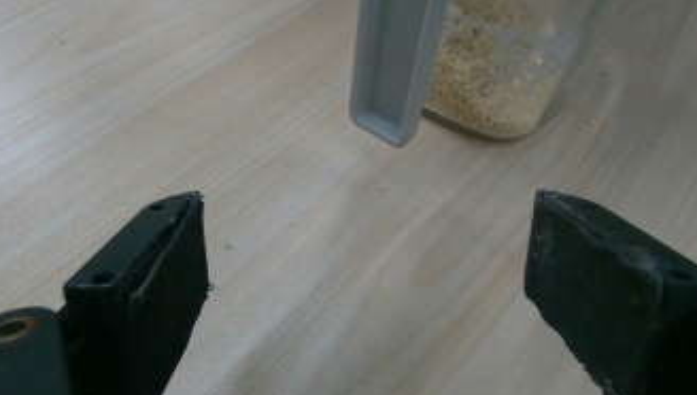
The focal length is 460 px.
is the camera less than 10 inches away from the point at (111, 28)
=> Yep
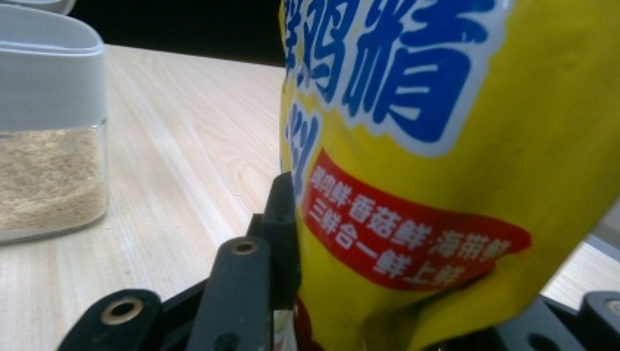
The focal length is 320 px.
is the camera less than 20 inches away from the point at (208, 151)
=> Yep
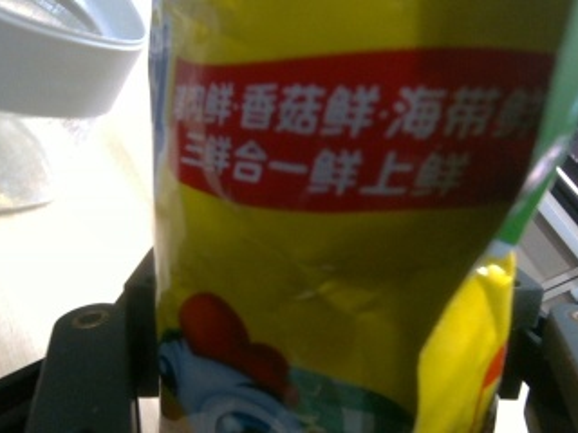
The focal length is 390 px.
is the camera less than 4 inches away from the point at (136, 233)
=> Nope
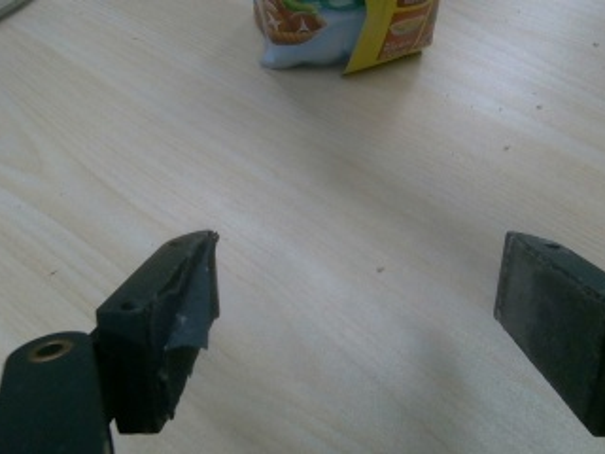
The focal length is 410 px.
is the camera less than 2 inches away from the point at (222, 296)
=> Nope
